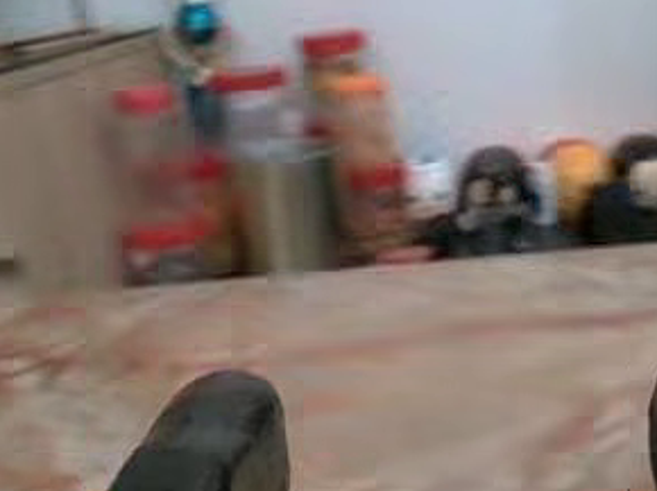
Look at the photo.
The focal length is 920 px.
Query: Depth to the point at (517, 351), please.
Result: around 55.5 centimetres
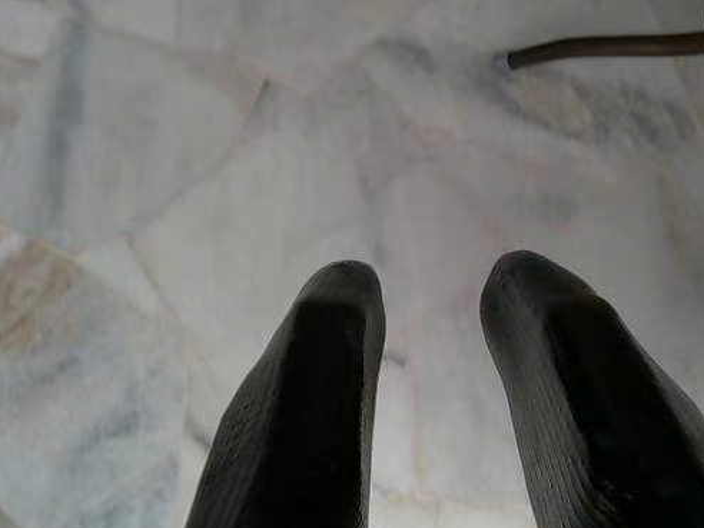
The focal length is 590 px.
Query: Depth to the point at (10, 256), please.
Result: around 86.3 centimetres
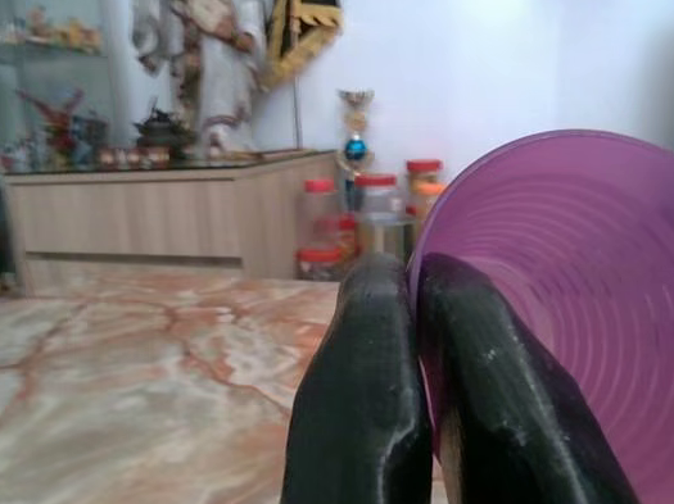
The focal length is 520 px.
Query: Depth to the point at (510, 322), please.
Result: around 6.8 centimetres
